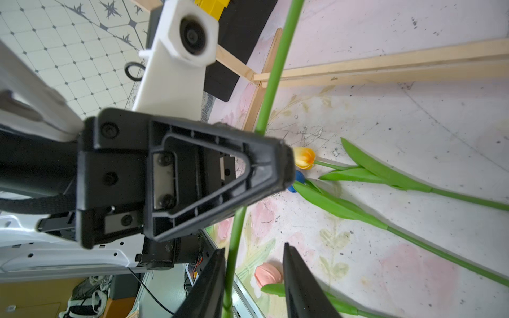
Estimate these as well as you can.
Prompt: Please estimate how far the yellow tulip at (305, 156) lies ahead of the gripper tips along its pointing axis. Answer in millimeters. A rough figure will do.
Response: Close to 186 mm.

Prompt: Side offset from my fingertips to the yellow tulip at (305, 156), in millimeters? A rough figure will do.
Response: Estimate: 80 mm right.

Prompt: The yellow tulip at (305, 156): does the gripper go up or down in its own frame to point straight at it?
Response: Move the gripper down.

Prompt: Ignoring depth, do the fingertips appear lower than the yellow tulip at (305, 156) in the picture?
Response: Yes.

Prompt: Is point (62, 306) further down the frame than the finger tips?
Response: Yes.

